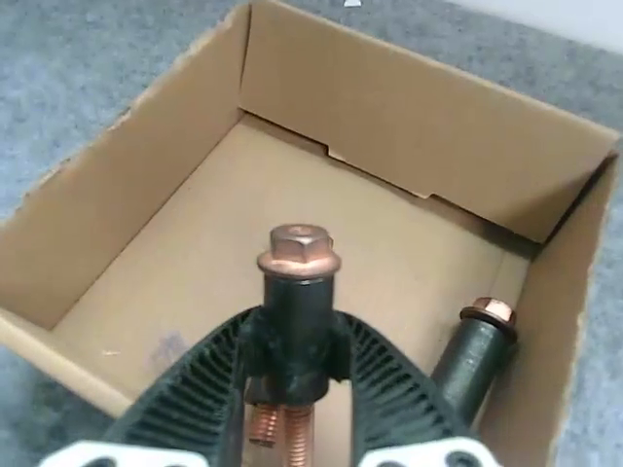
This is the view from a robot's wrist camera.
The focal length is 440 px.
> How far does the camera sit from the copper bolt at (x=302, y=253)? (Unit: metres) Round it. Reply in plain English.
Roughly 0.10 m from the viewpoint.
